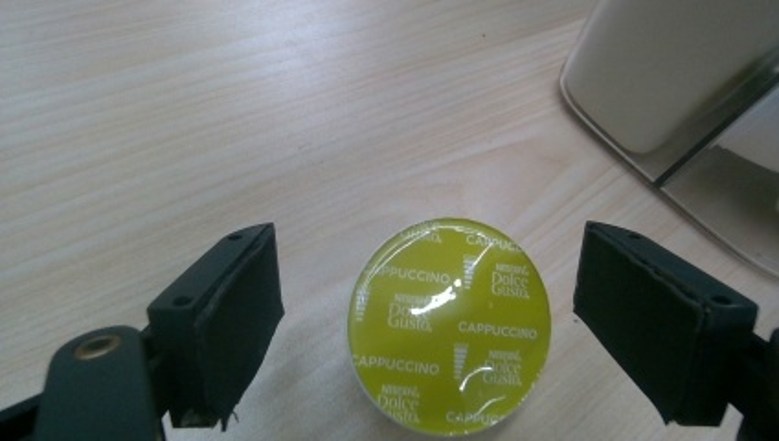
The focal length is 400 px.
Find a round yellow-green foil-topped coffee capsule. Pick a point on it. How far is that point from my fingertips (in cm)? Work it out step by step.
Where the fingertips would meet: at (423, 247), depth ≈ 11.4 cm
Round yellow-green foil-topped coffee capsule: at (451, 327), depth ≈ 9.9 cm
Forward = object depth − fingertip depth = 9.9 − 11.4 = -1.5 cm
Right of the fingertips ≈ 0.6 cm
Down from the fingertips ≈ 1.9 cm
Total distance = √(forward² + right² + down²) = √((-1.5)² + 0.6² + 1.9²) = 2.5 cm
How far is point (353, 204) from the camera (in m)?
0.16
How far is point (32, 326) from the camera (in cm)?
12.4
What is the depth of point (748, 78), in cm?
13.7
